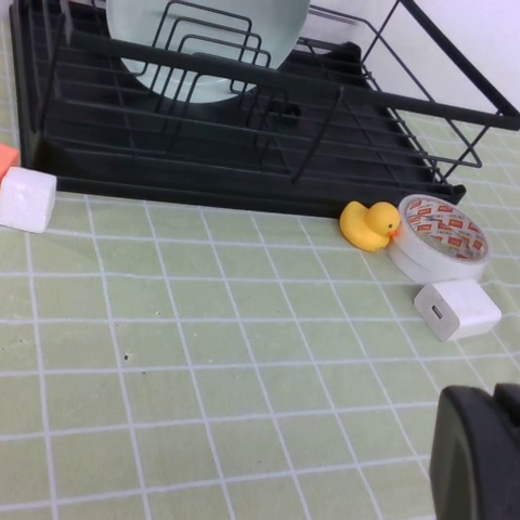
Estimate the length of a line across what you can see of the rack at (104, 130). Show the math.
Physical size ≈ 45.0 cm
Edge pixels: (18, 108), (515, 108)
Apparent size = 515 − 18 = 497 px
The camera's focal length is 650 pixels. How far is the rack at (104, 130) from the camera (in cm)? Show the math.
Depth = focal length × physical size ÷ apparent size = 650 × 45.0 ÷ 497 = 58.9 cm
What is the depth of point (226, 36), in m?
0.641
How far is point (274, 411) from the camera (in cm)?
43.4
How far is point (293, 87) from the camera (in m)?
0.502
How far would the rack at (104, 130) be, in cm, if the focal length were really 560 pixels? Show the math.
Depth = focal length × physical size ÷ apparent size = 560 × 45.0 ÷ 497 = 50.7 cm
